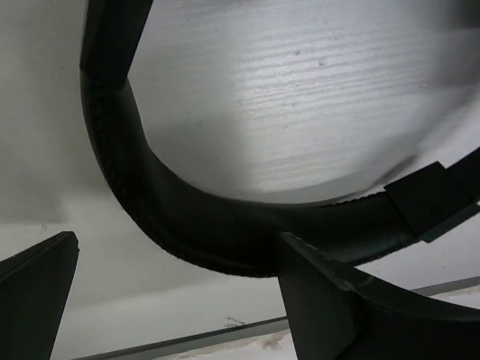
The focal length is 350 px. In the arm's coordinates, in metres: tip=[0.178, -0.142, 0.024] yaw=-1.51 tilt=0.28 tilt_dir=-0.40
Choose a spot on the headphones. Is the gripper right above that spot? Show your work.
Headphones: at (222, 235)
Where the gripper would land: (179, 238)
Offset right in the picture ≈ 0.018 m
Offset up in the picture ≈ 0.002 m
Picture right, in the arm's axes = (cos(yaw), sin(yaw)) = (cos(-1.51), sin(-1.51)) = (0.061, -0.998)
Picture up, in the arm's axes = (-sin(yaw), cos(yaw)) = (0.998, 0.061)
Move = offset right * picture right + offset up * picture up = 0.018 * (0.061, -0.998) + 0.002 * (0.998, 0.061) = (0.003, -0.018) m
Goal = tip + move = (0.178, -0.142) + (0.003, -0.018) = (0.181, -0.160) m
Distance to move = sqrt(0.003^2 + (-0.018)^2) = 0.018 m
Lined up (within 0.02 m)? 0.018 < 0.02, so yes
